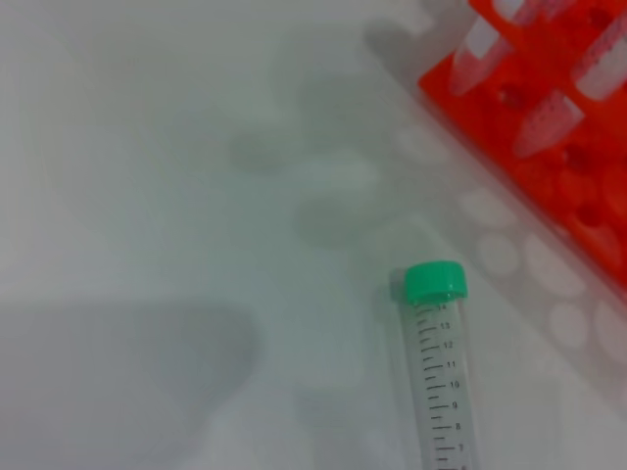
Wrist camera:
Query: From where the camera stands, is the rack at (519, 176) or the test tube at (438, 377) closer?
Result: the test tube
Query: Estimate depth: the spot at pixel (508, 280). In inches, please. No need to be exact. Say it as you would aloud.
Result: nine inches
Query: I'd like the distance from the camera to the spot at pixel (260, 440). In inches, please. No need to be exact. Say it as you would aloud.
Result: seven inches
